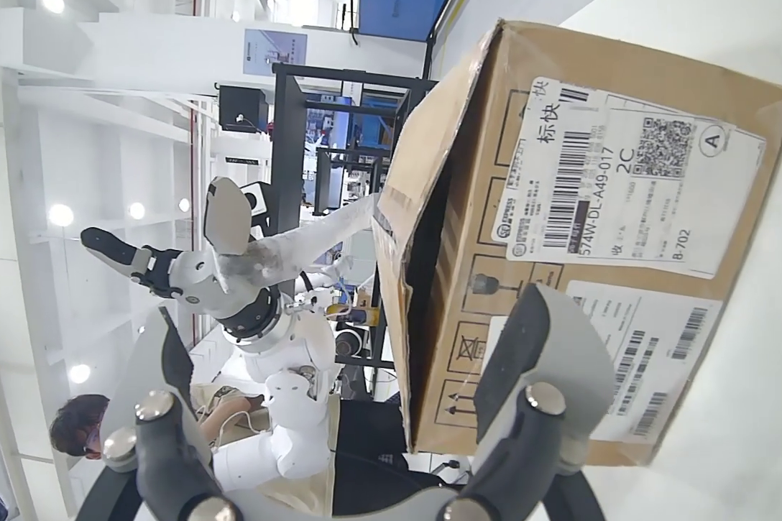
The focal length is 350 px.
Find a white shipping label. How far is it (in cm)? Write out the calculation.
Location: (634, 172)
Edges: (610, 264), (650, 103)
Apparent size = sqrt((650 - 610)^2 + (264 - 103)^2) = 166 px
Actual size ≈ 8.0 cm
Distance from the camera = focal length * actual size / apparent size = 350 * 8.0 / 166 = 16.9 cm
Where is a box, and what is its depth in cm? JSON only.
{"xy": [467, 210], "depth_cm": 17.4}
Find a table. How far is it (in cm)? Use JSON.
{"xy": [733, 506], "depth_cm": 17.0}
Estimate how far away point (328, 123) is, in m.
3.54
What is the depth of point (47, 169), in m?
3.19
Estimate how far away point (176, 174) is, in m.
4.87
